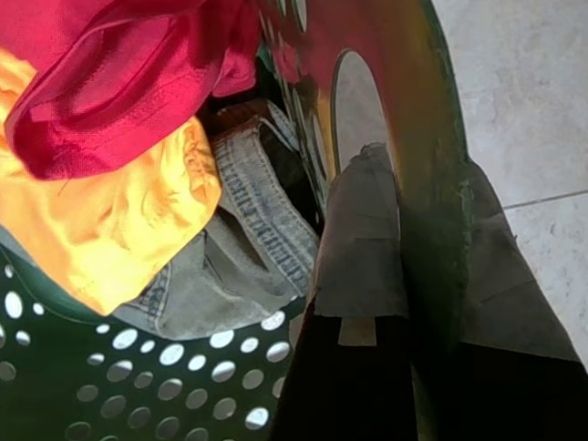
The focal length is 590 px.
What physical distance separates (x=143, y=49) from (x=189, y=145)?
70 millimetres

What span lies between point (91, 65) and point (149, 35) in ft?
0.090

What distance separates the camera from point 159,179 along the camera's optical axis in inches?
13.07

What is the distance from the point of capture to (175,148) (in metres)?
0.325

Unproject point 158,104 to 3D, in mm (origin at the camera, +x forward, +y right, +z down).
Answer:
(280, -62, -54)

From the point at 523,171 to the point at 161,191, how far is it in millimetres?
325

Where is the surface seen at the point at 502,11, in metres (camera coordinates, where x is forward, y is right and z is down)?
(0.438, 0.165, -0.164)

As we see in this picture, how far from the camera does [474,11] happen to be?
435 mm

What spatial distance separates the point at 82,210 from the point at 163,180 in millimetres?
47

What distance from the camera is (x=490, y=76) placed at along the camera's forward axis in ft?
1.511

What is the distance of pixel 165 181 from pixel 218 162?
0.101ft

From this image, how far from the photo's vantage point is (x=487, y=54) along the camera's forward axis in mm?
452

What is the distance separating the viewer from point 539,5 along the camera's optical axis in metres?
0.439

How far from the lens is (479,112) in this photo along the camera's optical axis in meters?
0.474

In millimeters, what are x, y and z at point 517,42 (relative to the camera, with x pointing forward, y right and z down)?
(450, 181, -144)

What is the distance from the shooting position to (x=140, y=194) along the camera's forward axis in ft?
1.098

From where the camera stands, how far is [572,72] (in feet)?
1.531
